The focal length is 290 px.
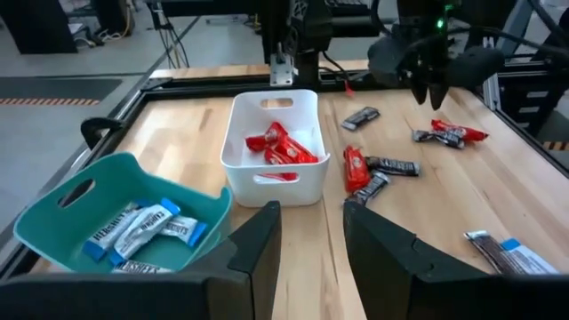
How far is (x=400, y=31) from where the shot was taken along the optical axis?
0.374 m

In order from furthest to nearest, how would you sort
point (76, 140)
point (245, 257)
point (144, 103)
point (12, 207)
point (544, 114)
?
point (76, 140) > point (12, 207) > point (544, 114) > point (144, 103) > point (245, 257)

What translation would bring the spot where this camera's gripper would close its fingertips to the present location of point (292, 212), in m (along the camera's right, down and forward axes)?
(-0.002, 0.049, 0.281)

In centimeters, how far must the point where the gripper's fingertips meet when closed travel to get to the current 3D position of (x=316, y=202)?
29.6

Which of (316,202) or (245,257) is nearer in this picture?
(245,257)

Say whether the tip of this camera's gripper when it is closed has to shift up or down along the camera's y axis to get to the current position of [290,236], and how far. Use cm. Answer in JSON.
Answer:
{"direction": "down", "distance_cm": 7.4}

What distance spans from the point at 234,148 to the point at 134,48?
3.744m

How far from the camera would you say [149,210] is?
35.6cm

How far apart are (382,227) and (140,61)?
142.68 inches

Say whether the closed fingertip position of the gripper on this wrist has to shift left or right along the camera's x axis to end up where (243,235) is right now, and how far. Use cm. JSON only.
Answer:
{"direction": "left", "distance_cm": 2.2}

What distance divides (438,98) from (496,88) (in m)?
0.259

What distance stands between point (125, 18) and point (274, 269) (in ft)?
15.128

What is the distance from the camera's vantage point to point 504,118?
54.5 centimetres

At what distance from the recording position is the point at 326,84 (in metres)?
0.644

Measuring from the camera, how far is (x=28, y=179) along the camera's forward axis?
1.754 meters

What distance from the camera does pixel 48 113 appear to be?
7.739ft

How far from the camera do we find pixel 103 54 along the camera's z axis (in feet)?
10.937

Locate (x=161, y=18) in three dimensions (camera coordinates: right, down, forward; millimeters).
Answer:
(-450, -517, 1022)

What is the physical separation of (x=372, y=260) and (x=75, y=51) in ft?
14.351

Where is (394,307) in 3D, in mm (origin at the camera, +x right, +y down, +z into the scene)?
(25, 34, 67)

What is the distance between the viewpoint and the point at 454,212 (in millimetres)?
380

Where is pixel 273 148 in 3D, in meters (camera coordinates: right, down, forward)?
(-0.022, -0.024, 0.473)

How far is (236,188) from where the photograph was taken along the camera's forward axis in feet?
1.216

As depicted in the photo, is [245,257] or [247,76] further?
[247,76]

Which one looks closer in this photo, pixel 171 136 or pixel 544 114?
pixel 171 136

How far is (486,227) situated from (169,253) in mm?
395

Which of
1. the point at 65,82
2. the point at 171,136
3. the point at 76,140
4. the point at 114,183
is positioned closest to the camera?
the point at 114,183
